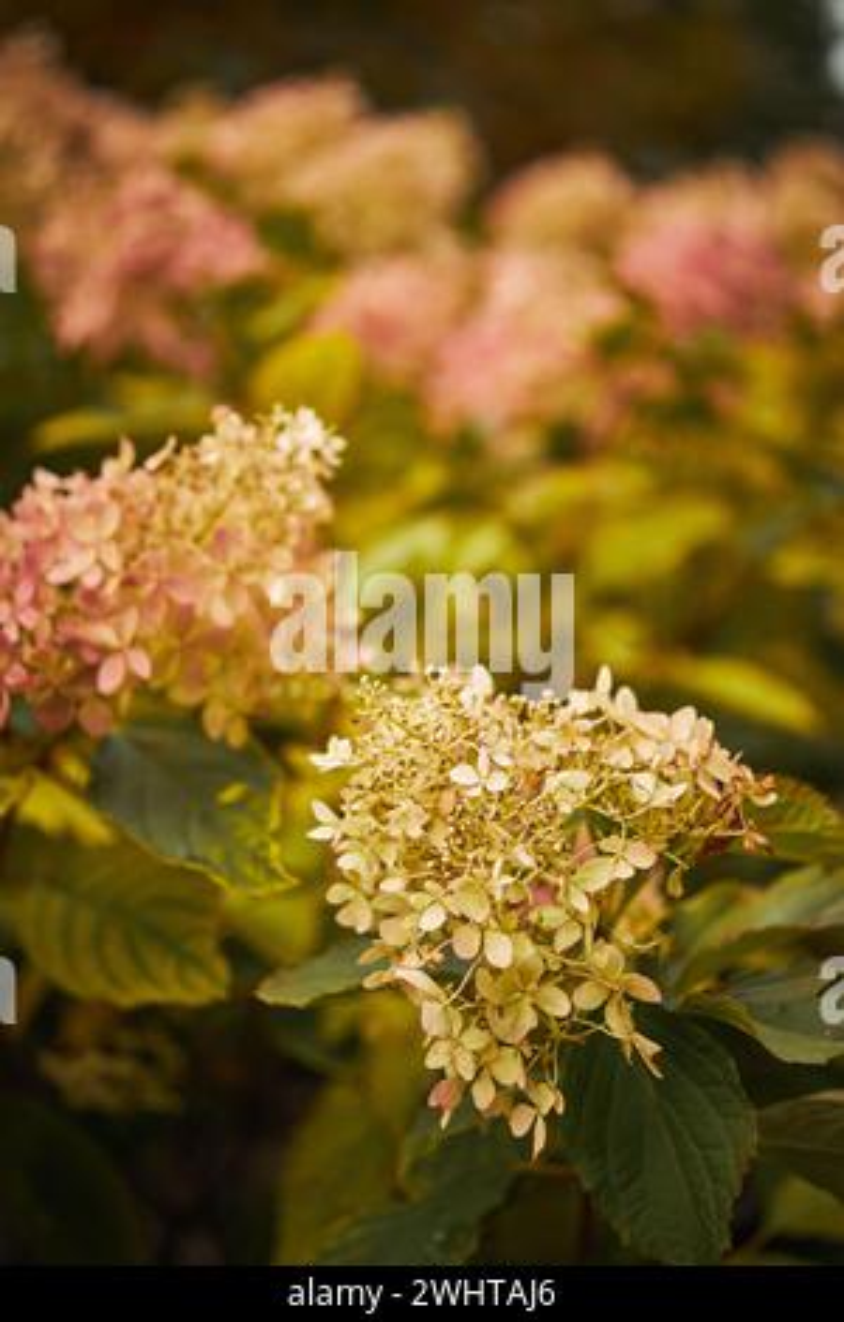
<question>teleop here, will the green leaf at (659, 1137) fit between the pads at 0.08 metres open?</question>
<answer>Yes</answer>
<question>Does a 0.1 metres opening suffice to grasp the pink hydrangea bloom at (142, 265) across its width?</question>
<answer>No</answer>
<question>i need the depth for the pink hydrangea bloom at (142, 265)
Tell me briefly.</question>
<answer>The pink hydrangea bloom at (142, 265) lies at roughly 1.65 metres from the camera.</answer>
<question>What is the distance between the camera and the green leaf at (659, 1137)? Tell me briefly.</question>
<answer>The camera is separated from the green leaf at (659, 1137) by 0.88 metres.</answer>
